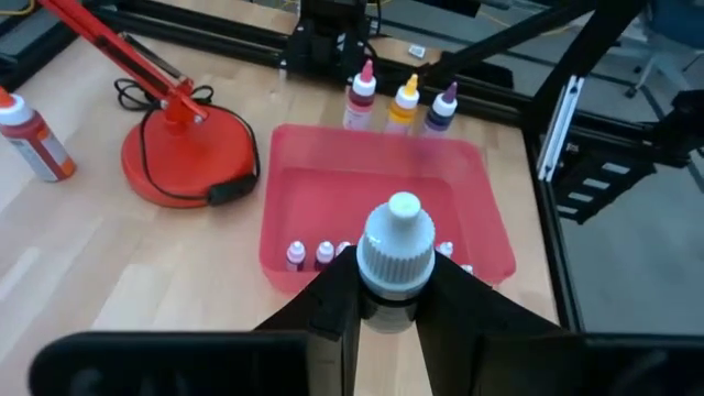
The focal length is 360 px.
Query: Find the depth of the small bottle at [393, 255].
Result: Approx. 71 millimetres.
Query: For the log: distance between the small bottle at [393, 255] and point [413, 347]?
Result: Approx. 324 millimetres.
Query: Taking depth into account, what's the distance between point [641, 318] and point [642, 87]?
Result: Approx. 1869 millimetres.
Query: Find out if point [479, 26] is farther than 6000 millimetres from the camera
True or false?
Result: False.
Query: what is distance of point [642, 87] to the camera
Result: Approx. 2451 millimetres.
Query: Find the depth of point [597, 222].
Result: Approx. 1640 millimetres.
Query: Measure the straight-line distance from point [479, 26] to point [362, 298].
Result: Approx. 2885 millimetres.
